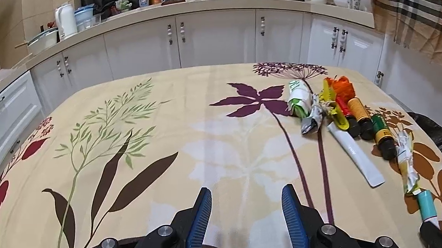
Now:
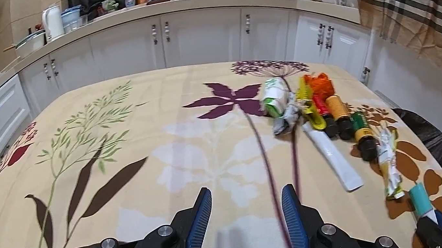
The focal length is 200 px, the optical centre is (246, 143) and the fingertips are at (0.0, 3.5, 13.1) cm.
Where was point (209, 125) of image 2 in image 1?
[237, 124]
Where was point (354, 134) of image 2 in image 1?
[374, 134]
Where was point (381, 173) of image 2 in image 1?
[400, 172]
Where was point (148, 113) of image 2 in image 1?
[173, 111]
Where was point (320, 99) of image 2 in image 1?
[343, 101]
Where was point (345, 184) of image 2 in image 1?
[369, 181]
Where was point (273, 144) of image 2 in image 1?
[301, 143]
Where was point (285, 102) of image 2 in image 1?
[310, 103]
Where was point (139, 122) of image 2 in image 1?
[165, 119]
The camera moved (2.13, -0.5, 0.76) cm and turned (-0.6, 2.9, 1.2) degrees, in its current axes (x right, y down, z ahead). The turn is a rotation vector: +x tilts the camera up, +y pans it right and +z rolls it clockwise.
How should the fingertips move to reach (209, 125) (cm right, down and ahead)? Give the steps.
In image 1: (237, 124)
Lens distortion: too large to triangulate
Depth by eye ≈ 23.6 cm
Right of the camera = (x − centre x) × depth ÷ focal length = (209 − 246) × 23.6 ÷ 200 = -4.4 cm
Down from the camera = (y − centre y) × depth ÷ focal length = (125 − 143) × 23.6 ÷ 200 = -2.1 cm
Offset = (right, down, depth) − fingertips = (-4.4, -2.1, 23.6) − (0.0, 3.5, 13.1) = (-4.4, -5.6, 10.5) cm
Would the fingertips close on that exact spot? no
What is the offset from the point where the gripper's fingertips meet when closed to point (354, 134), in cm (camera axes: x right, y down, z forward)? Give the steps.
In image 1: (374, 134)
Lens distortion: too large to triangulate
Depth by eye ≈ 21.3 cm
Right of the camera ≈ 12.8 cm
Down from the camera ≈ -1.1 cm
Offset = (right, down, depth) − fingertips = (12.8, -1.1, 21.3) − (0.0, 3.5, 13.1) = (12.8, -4.6, 8.2) cm
Would the fingertips close on that exact spot? no
